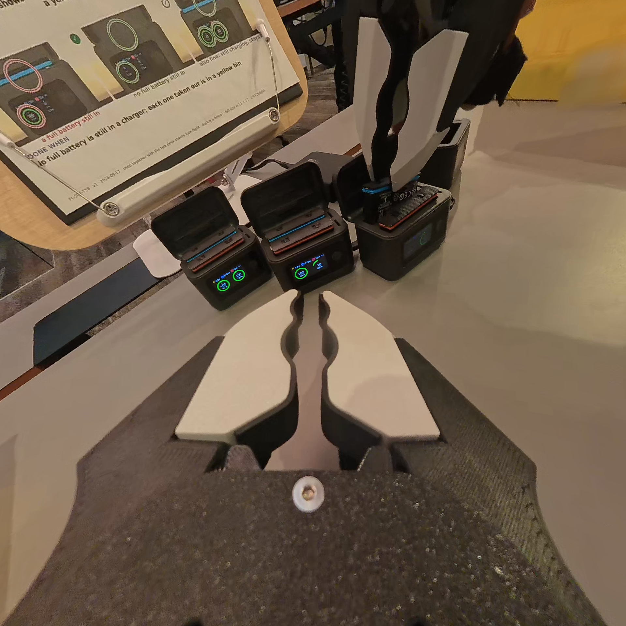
What's the depth of the spot at [379, 21] in this frame? Answer in inches. That's 5.7 in.
Report the depth value at the spot at [469, 331]. Answer in inches. Roughly 7.5 in from the viewpoint.
Could you estimate how far the spot at [98, 370] is from the camera? Answer in inches. Somewhere near 10.6 in.
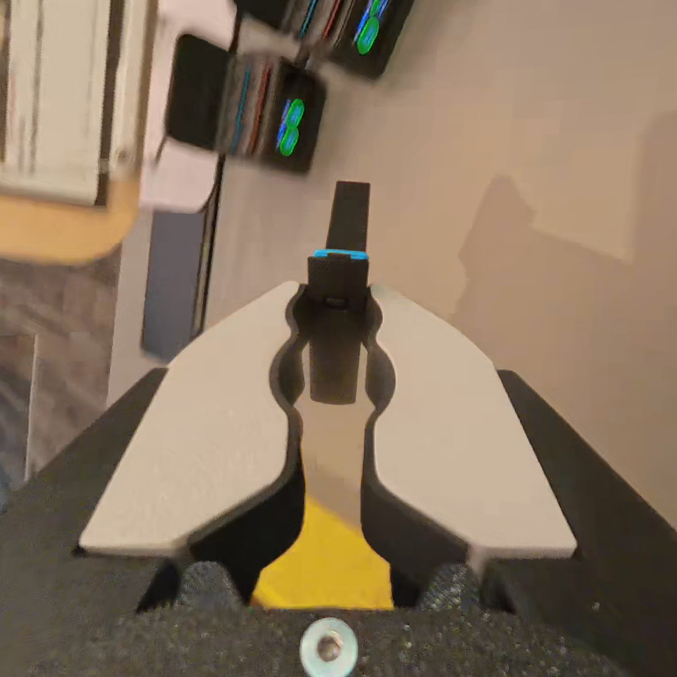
What's the depth of the spot at [188, 33] in this frame? Answer in inches. That's 12.2 in.
Report the depth value at the spot at [43, 489]. Answer in inches. Roughly 2.8 in from the viewpoint.
Could you estimate how far the spot at [203, 626] is from the camera? Answer in inches. Somewhere near 2.0 in.
